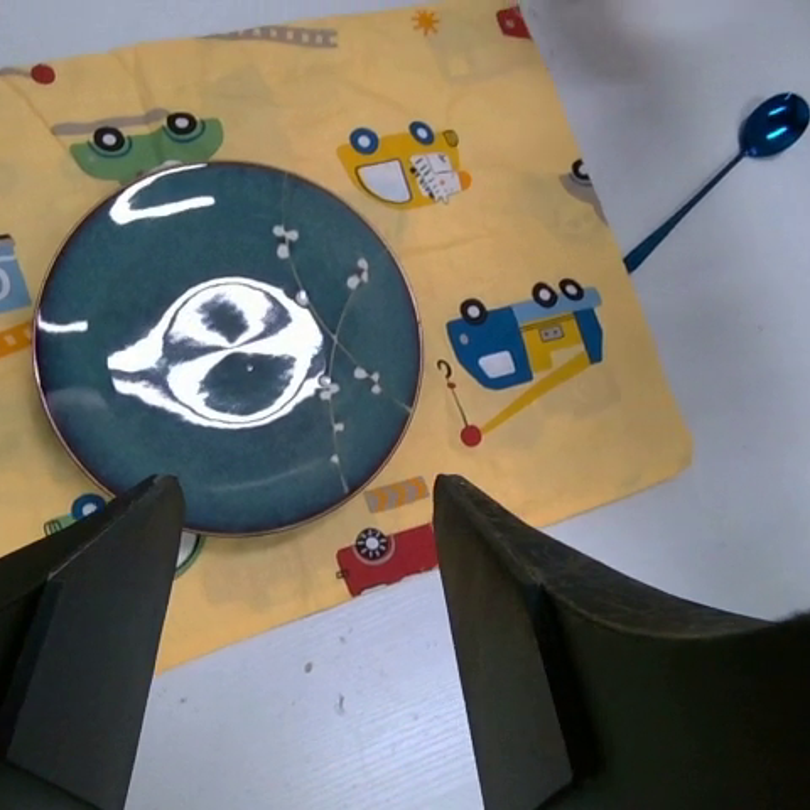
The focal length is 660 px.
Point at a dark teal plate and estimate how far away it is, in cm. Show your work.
Pixel: (228, 336)
Edges: (52, 266), (406, 425)
Span in pixels = sqrt((406 - 52)^2 + (425 - 266)^2) = 388 px
True span ≈ 21.2 cm
Depth = focal length * true span / span in pixels = 660 * 21.2 / 388 = 36.1 cm
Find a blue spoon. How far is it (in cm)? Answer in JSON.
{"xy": [775, 125], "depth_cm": 48.9}
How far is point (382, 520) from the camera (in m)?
0.394
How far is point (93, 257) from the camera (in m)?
0.361
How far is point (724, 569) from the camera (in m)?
0.439
